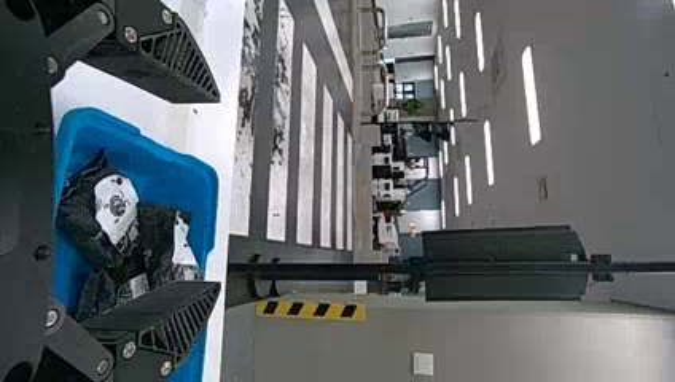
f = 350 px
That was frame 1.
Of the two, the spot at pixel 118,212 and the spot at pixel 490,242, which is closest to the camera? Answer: the spot at pixel 118,212
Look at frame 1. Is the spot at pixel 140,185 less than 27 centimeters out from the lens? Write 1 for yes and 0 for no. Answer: 0
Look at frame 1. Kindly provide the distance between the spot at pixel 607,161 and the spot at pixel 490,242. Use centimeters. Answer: 194.4 centimeters
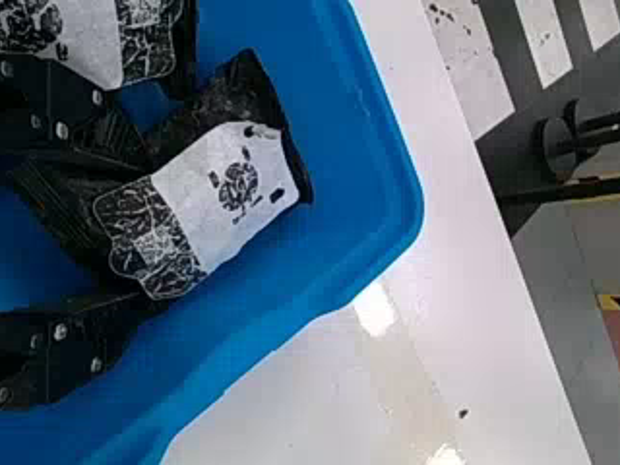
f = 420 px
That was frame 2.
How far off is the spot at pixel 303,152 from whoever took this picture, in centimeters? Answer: 22.4 centimeters
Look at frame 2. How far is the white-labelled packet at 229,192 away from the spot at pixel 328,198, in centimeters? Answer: 6.1 centimeters
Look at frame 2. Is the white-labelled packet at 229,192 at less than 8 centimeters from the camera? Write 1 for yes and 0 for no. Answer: 0
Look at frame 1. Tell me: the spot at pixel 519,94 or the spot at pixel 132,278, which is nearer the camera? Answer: the spot at pixel 132,278
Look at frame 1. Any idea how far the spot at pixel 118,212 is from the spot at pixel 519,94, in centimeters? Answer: 541.4 centimeters
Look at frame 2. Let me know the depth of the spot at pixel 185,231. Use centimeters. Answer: 17.2 centimeters
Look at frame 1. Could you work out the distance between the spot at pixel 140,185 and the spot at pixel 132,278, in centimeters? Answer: 13.0 centimeters
